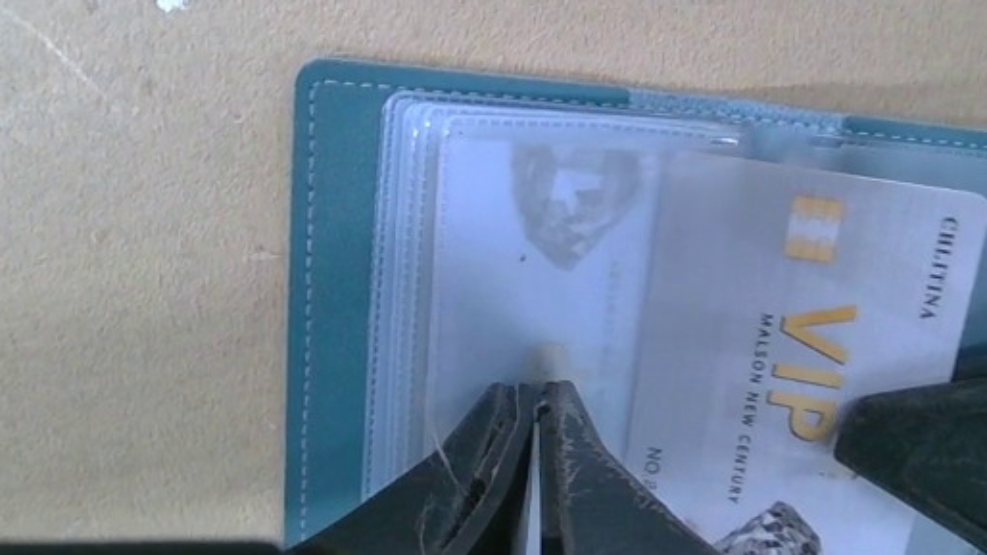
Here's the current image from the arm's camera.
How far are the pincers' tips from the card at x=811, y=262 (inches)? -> 2.2 in
